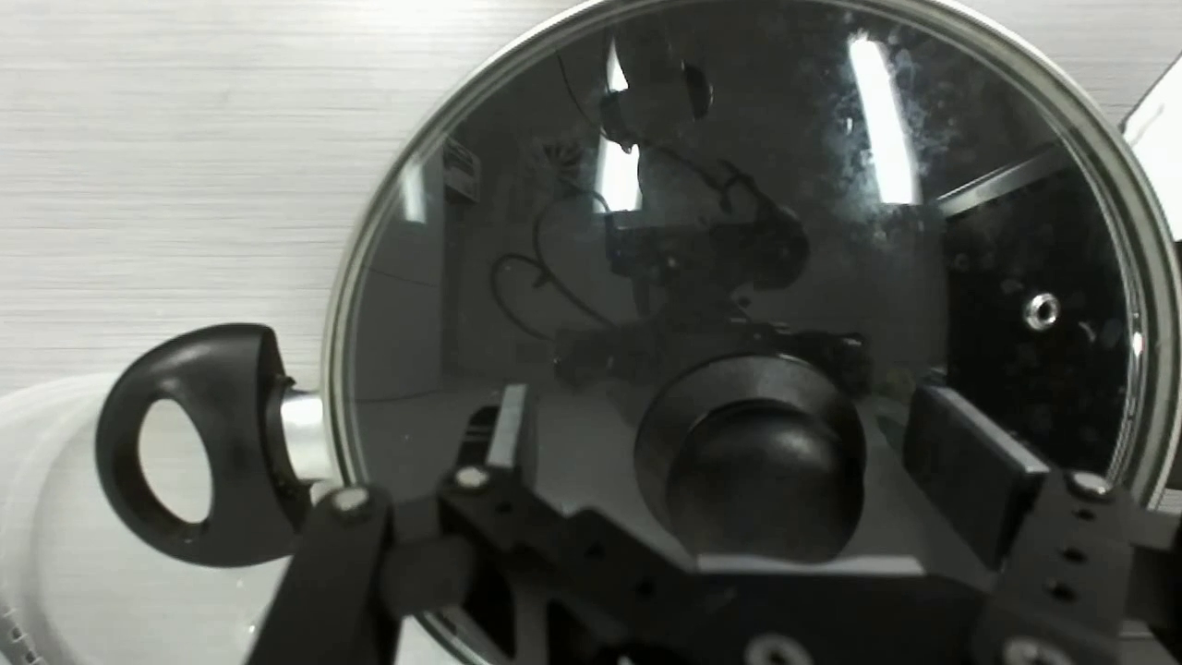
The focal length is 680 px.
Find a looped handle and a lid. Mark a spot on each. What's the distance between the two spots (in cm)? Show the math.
Looped handle: pixel (211, 370), depth: about 21.3 cm
Lid: pixel (814, 181), depth: about 17.6 cm
Difference across the image: about 18.5 cm
Depth difference = 21.3 - 17.6 = 3.7 cm
Total distance = sqrt(difference across the image^2 + depth difference^2) = sqrt(18.5^2 + 3.7^2) = 18.9 cm
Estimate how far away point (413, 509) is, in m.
0.12
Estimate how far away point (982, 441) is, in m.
0.13
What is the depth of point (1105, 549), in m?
0.09
